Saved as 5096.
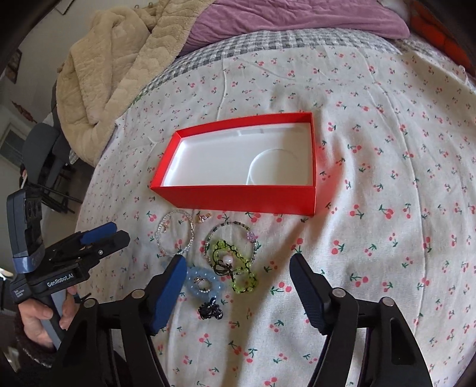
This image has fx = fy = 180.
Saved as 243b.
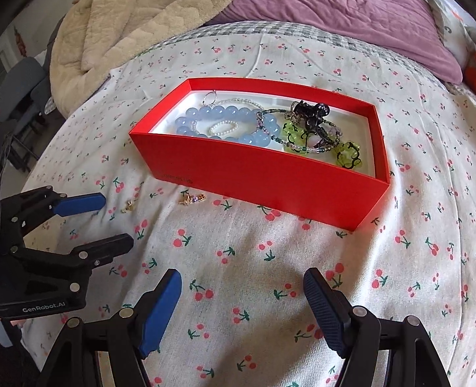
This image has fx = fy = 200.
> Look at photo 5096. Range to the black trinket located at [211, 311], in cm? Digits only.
17.0
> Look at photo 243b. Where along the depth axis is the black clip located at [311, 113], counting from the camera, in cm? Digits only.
13.7
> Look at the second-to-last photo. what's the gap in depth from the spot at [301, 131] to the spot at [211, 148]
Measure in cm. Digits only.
4.2
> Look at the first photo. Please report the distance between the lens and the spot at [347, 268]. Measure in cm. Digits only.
14.7
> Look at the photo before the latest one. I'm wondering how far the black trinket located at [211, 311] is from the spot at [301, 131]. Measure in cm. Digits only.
21.2
